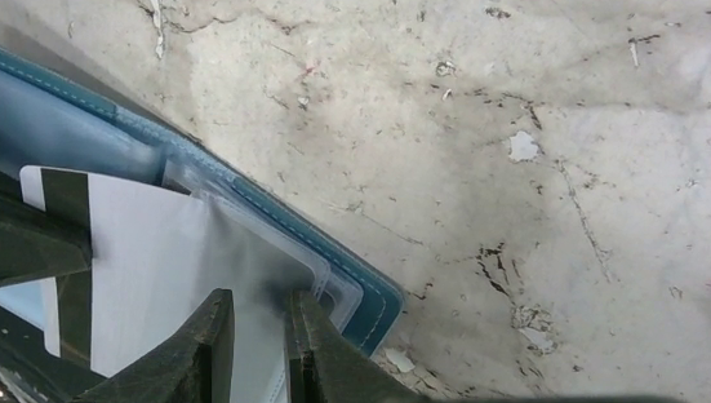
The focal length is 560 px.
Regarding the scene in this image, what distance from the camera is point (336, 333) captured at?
10.8cm

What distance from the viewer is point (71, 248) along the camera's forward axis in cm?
15.6

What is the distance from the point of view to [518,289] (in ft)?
0.433

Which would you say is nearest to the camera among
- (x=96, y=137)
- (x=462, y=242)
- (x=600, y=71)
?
(x=600, y=71)

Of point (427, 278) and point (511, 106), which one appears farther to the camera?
point (427, 278)

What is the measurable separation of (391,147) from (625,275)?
0.056 metres

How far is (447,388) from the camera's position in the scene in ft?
0.494

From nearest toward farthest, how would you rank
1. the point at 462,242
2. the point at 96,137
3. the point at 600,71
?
the point at 600,71
the point at 462,242
the point at 96,137

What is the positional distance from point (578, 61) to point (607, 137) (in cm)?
1.5

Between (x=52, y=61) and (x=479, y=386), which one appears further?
(x=52, y=61)

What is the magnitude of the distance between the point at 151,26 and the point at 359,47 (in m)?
0.063

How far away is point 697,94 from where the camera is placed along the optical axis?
0.346 feet

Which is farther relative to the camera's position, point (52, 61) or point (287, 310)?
point (52, 61)

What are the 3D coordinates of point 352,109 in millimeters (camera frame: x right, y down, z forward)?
(-1, -22, 134)

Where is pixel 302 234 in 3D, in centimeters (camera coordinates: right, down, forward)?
(-1.5, 0.9, 15.0)

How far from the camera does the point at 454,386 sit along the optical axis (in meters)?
0.149

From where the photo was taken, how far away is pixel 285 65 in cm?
13.8

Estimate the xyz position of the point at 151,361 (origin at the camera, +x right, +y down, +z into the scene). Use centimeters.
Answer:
(-3.5, 2.7, 9.0)

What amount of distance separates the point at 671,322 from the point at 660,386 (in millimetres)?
16

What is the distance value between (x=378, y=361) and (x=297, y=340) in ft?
0.193

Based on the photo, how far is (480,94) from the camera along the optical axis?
0.397 ft

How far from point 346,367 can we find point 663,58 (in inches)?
3.03

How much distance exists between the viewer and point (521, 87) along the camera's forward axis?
0.117m
